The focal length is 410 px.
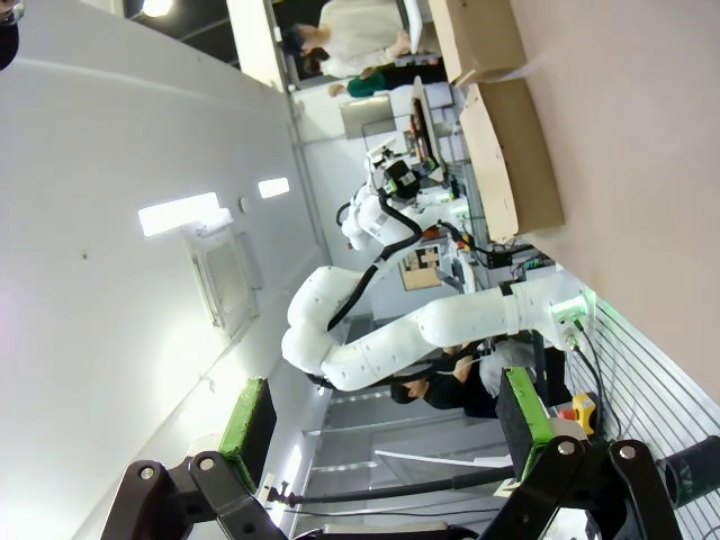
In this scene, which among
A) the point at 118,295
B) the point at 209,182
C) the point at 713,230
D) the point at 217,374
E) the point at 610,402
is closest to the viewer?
the point at 713,230

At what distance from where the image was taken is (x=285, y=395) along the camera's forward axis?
12.048 feet

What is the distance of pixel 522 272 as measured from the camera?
2605 millimetres

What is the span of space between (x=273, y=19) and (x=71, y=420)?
5.763 meters

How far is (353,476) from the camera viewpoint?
3.438 metres

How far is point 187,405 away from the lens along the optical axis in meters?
2.224

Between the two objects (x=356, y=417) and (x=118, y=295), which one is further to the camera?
(x=356, y=417)

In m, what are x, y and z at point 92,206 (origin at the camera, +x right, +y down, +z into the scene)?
(-1.337, -0.359, 1.729)

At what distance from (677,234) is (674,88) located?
12.6 centimetres

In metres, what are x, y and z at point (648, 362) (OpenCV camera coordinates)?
(0.501, 0.147, 0.578)

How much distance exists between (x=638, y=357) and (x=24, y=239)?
2.015 metres

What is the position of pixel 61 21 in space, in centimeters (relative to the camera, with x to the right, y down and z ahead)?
(-156.4, -134.1, 141.5)

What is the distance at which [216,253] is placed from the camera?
2.922 metres

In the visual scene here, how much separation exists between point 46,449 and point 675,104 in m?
1.966

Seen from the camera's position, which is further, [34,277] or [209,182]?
[209,182]

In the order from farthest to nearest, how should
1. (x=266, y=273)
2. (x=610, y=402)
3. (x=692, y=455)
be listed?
(x=266, y=273)
(x=610, y=402)
(x=692, y=455)

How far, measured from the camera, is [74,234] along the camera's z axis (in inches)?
62.44

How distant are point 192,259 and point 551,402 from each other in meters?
2.511

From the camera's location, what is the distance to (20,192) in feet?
4.141

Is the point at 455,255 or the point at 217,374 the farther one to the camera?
the point at 455,255

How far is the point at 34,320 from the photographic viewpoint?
1.284m

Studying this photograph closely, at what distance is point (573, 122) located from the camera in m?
0.442

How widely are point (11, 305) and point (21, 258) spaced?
20.2cm
